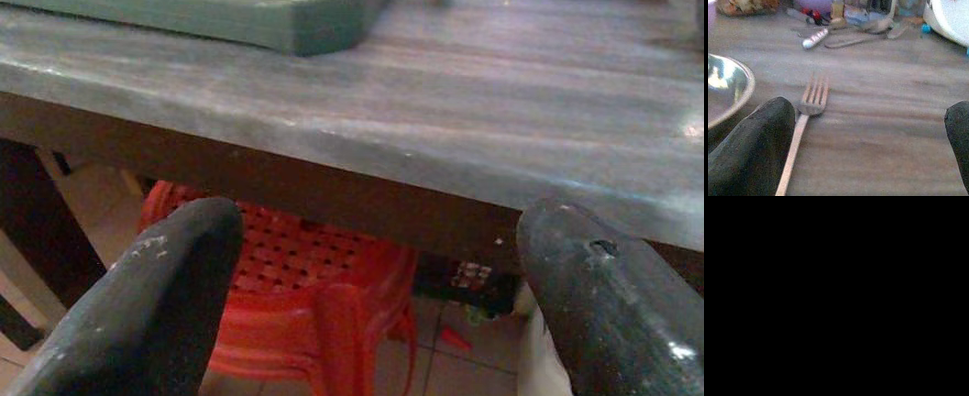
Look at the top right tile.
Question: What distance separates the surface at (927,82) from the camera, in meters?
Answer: About 0.284 meters.

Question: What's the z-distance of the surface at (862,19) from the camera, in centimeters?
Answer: About 48.2 centimeters.

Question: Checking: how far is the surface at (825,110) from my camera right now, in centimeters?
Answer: About 21.4 centimeters.

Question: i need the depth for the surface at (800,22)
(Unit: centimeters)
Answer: About 44.6 centimeters.

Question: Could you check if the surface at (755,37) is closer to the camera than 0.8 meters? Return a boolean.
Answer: True

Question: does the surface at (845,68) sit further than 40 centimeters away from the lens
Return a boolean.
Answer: False

